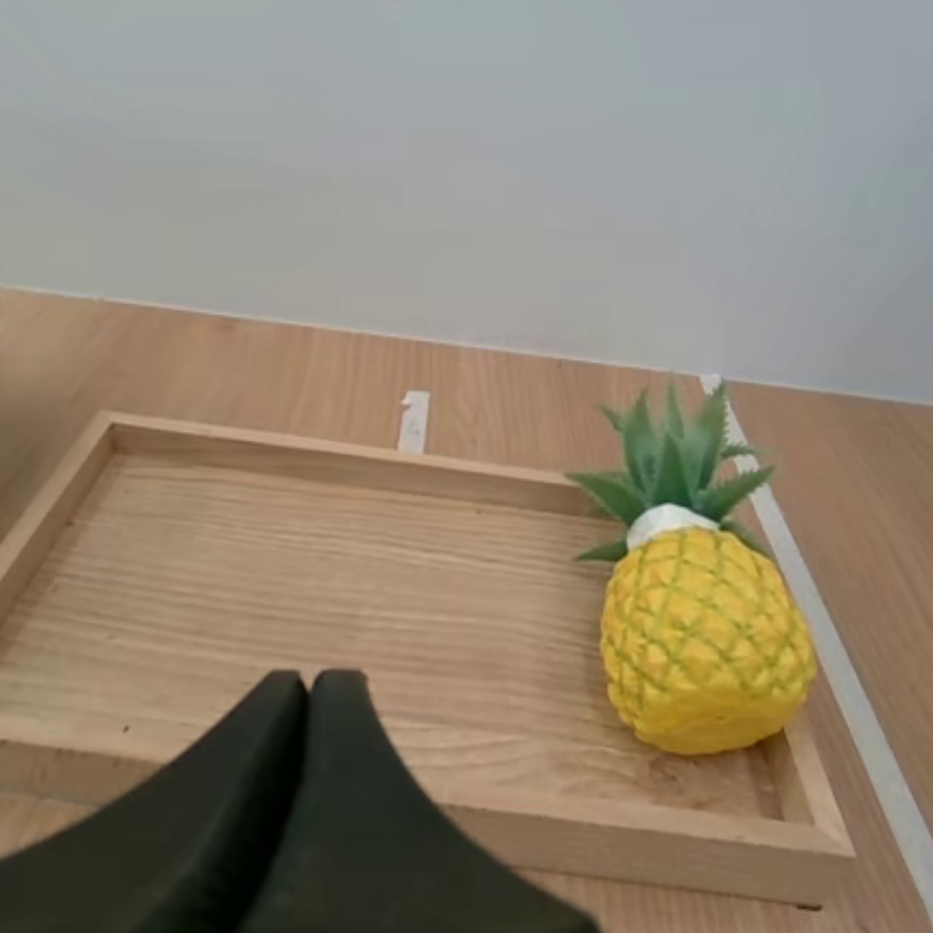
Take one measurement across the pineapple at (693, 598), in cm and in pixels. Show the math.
Physical span ≈ 12.0 cm
Opposite edges: (644, 393), (729, 748)
Apparent span = √((729 − 644)² + (748 − 393)²) = 365 px
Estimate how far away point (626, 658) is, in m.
0.241
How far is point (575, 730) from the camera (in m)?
0.262
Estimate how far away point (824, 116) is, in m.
0.399
